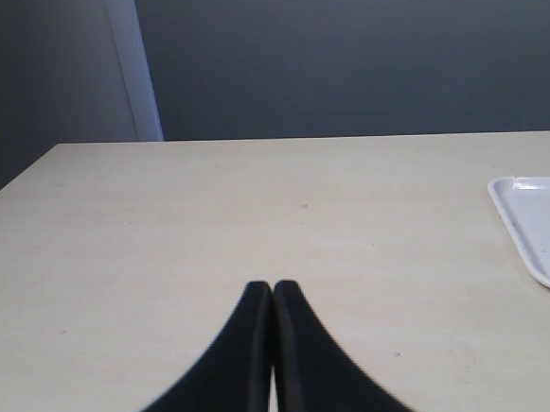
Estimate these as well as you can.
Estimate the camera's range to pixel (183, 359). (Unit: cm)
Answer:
36.9 cm.
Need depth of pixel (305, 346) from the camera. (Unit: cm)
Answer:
8.5 cm.
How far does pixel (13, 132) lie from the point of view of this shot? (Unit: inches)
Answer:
41.3 in.
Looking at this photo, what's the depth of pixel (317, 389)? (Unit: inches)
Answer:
2.8 in.
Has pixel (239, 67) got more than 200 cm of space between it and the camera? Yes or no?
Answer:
No.
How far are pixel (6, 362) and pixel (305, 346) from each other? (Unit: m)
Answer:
0.385 m.
